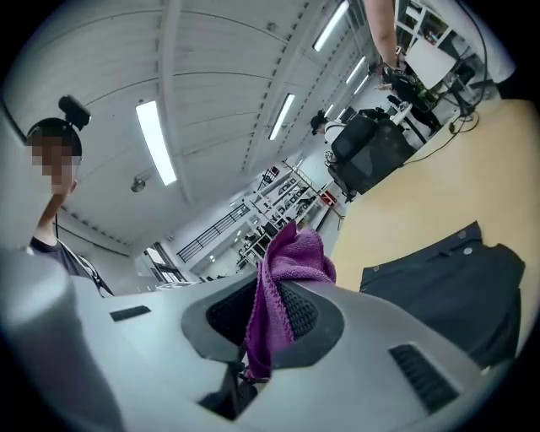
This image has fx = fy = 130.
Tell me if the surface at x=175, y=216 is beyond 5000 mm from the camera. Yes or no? No
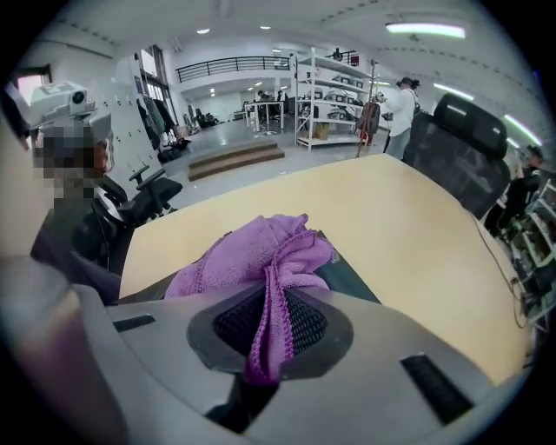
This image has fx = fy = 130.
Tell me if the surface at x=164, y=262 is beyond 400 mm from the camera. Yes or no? No
